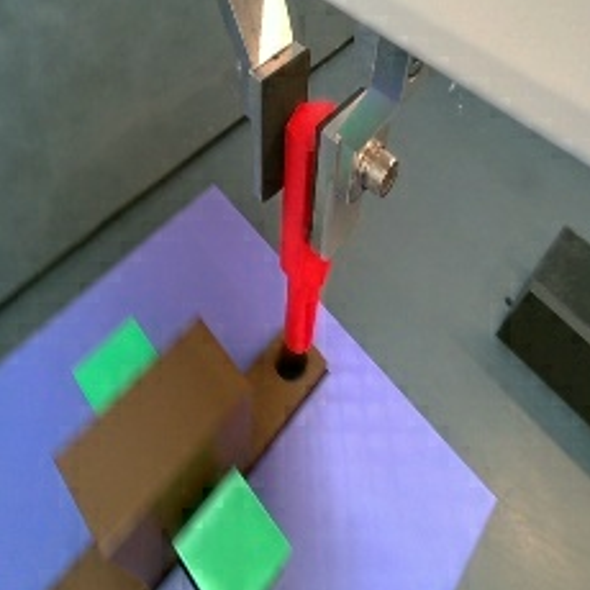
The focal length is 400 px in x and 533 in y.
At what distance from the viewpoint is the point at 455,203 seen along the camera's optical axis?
1.256 feet

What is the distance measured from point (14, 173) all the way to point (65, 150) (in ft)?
0.125

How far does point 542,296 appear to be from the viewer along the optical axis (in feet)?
0.930

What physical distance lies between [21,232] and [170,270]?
0.132 meters

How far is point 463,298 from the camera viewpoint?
33.7 centimetres

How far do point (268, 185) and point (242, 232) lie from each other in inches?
5.28

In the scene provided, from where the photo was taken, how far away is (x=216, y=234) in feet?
0.889

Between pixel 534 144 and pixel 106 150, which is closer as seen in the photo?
pixel 106 150

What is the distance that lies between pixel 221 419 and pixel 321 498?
92 millimetres

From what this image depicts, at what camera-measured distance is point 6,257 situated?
0.285m

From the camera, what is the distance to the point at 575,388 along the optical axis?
29.5 cm

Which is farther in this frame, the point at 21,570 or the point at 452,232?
the point at 452,232

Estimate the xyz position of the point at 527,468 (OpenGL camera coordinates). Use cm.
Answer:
(15.9, -8.9, -28.2)

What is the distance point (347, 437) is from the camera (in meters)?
0.222

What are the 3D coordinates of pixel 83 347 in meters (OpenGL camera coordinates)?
(-0.123, -0.023, -0.227)

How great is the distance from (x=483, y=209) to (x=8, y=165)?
40.0 centimetres

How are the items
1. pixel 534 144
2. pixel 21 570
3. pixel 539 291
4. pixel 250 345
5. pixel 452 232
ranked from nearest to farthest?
pixel 21 570 < pixel 250 345 < pixel 539 291 < pixel 452 232 < pixel 534 144

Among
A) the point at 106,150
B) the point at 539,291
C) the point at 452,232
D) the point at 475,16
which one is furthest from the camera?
the point at 452,232

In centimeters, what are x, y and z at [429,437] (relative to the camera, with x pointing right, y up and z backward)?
(7.4, -5.9, -22.7)

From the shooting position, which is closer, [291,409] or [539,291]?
[291,409]

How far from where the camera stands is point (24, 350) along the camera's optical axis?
0.223 metres

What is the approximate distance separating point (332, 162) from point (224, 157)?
0.945 ft

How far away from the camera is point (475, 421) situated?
29.3cm
